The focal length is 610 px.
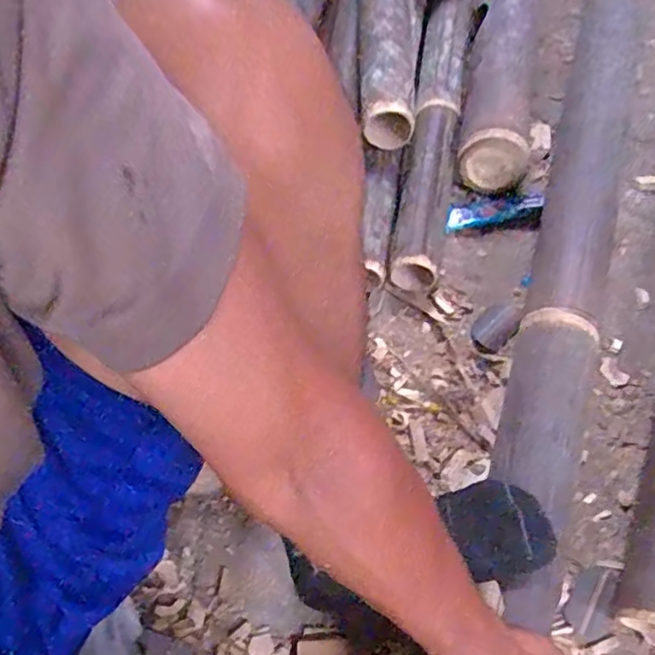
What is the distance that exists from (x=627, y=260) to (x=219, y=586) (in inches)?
23.56

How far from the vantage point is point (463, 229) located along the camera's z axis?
0.797 metres

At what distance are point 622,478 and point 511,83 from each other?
0.550 metres

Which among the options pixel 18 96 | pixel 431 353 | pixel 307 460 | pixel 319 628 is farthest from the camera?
pixel 431 353

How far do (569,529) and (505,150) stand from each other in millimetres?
433

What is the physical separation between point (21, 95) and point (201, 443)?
0.522 feet

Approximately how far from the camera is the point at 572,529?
0.596 meters

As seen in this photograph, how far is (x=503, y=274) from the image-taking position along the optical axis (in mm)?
778

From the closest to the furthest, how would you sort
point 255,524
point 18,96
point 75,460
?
point 18,96 → point 75,460 → point 255,524

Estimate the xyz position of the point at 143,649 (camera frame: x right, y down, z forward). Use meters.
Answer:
(-0.178, 0.309, 0.547)

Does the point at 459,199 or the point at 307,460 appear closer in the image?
the point at 307,460

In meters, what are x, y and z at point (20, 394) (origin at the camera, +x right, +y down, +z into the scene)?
(-0.126, 0.029, 0.254)

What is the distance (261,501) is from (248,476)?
0.019 metres

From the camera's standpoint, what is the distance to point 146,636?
21.77 inches

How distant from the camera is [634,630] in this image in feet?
1.727

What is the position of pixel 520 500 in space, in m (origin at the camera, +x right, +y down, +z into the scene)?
(0.163, 0.147, 0.494)

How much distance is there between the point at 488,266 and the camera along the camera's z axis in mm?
790

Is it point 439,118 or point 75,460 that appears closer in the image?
point 75,460

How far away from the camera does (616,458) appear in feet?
2.061

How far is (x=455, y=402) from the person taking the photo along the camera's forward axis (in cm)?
66.4

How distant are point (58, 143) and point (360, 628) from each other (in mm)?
504

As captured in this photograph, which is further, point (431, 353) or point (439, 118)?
point (439, 118)

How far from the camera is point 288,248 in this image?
0.977 ft
